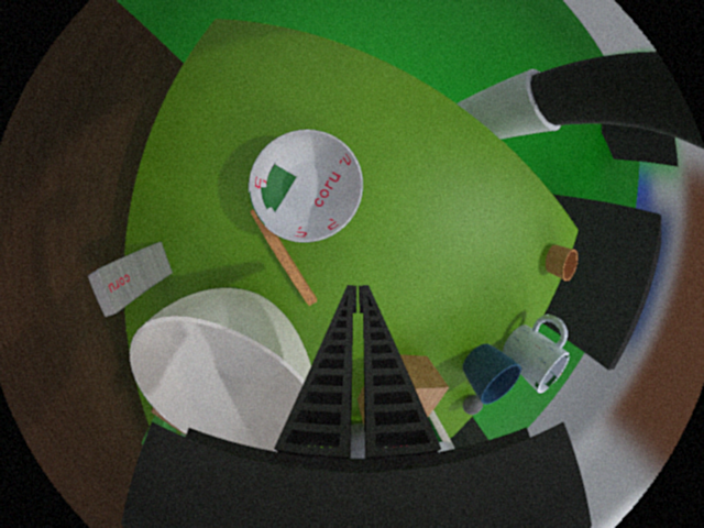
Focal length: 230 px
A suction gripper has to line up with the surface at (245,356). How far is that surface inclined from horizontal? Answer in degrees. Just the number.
0
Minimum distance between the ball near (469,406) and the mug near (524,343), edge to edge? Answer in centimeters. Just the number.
7.5
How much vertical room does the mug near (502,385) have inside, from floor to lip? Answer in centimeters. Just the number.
6.0
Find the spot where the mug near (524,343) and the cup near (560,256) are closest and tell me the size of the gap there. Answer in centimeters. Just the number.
5.5
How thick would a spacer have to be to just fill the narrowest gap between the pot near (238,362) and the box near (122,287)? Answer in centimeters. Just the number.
2.2
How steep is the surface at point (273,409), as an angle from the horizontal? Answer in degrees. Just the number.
77
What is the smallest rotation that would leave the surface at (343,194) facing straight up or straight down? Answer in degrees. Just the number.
41
